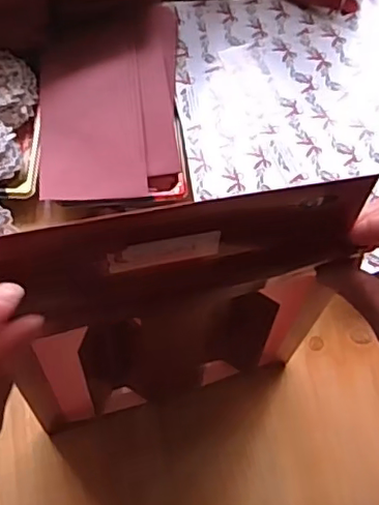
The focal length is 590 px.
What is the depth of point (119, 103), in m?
0.508
